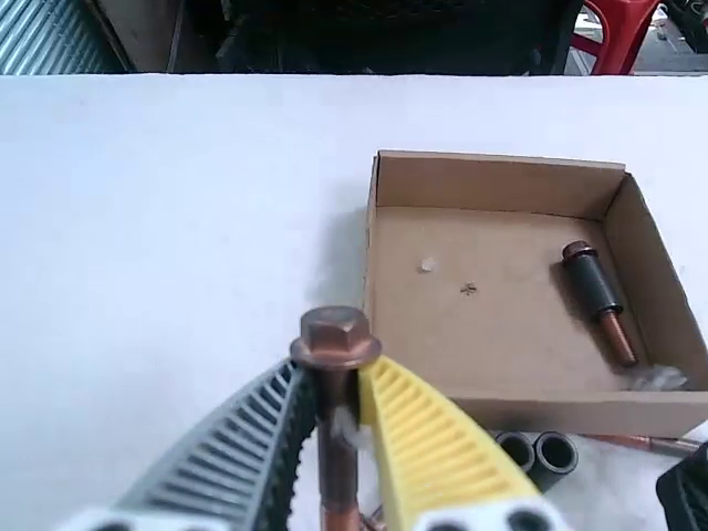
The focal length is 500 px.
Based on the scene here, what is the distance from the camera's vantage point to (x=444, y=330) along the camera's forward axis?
306 millimetres

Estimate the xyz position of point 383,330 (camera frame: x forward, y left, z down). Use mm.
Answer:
(300, -18, 38)

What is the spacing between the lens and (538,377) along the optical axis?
0.295 metres

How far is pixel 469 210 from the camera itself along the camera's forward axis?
366mm

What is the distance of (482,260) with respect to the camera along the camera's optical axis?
1.121 feet

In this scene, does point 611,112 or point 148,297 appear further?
point 611,112

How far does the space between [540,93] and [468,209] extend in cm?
18.4

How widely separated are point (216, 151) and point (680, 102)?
0.446m

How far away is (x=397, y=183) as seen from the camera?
344 millimetres

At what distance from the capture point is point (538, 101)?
18.24 inches

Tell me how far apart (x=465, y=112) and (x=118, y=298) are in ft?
1.043

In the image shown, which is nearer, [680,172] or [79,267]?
[79,267]

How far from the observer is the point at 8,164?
1.138 ft

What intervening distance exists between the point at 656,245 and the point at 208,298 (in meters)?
0.276

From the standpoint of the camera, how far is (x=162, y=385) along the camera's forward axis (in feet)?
0.873

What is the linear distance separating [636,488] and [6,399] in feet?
1.072

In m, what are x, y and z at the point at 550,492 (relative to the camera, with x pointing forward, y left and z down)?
(0.259, -0.102, 0.117)

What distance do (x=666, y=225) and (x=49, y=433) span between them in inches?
16.58

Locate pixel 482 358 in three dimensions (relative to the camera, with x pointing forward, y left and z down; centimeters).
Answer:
(29.8, -7.7, 5.5)

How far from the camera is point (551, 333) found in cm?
31.4

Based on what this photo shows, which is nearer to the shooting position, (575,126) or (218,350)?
(218,350)
